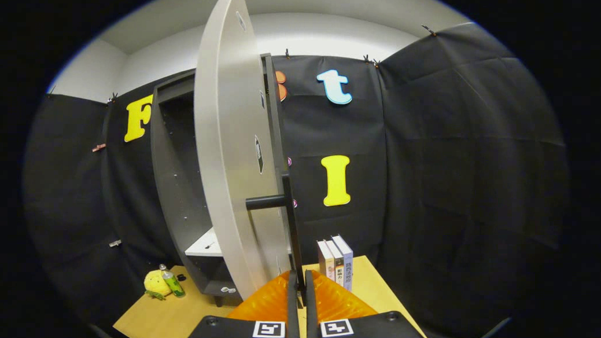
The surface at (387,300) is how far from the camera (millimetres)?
472 millimetres
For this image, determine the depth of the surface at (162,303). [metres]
0.467 metres
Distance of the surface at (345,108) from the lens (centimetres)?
105.2 centimetres
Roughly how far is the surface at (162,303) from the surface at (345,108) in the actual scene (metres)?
1.543 metres
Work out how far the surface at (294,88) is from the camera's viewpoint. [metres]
1.029 metres
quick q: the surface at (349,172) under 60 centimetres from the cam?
no
